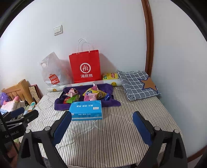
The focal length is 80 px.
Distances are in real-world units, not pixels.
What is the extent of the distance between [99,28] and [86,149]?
30.55 inches

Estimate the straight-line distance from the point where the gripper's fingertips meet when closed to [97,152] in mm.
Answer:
215

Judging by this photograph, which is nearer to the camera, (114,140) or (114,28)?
(114,140)

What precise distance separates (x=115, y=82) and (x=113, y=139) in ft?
1.391

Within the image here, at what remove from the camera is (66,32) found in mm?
495

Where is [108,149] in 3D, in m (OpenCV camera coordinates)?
(0.023, 0.221, 0.232)

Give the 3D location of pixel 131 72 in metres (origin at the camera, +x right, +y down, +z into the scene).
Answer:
(0.259, -0.153, 0.663)

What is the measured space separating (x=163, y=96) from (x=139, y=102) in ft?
0.906

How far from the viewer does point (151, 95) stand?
0.457 metres

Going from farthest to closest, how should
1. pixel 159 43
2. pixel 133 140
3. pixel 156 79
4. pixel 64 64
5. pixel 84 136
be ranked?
pixel 64 64 → pixel 156 79 → pixel 159 43 → pixel 84 136 → pixel 133 140

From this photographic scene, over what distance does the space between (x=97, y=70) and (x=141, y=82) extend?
13.85 inches

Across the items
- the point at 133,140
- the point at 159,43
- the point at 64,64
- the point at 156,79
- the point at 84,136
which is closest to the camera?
the point at 133,140

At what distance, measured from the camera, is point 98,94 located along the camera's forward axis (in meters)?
0.461

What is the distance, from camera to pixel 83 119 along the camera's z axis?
0.355m

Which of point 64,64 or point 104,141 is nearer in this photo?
point 104,141

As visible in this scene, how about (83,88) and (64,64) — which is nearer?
(83,88)

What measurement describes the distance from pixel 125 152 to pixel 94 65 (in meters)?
0.563

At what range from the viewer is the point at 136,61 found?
67.6cm

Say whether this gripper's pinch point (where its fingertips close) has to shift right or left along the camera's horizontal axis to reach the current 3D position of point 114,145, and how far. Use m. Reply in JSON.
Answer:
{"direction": "right", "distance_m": 0.046}

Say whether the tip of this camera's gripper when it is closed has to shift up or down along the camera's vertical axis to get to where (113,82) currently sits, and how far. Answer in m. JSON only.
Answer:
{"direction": "up", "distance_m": 0.093}

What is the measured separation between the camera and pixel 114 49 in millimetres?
614

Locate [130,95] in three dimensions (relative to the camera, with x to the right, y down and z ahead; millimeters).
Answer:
(168, 33, 459)

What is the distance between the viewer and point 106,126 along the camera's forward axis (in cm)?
32.6

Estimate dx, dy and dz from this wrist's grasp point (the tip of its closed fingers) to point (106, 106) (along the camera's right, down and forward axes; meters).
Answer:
(0.025, 0.056, 0.304)

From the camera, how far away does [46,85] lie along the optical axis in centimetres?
76.3

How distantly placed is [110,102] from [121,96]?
0.407 ft

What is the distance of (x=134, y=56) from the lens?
0.646 metres
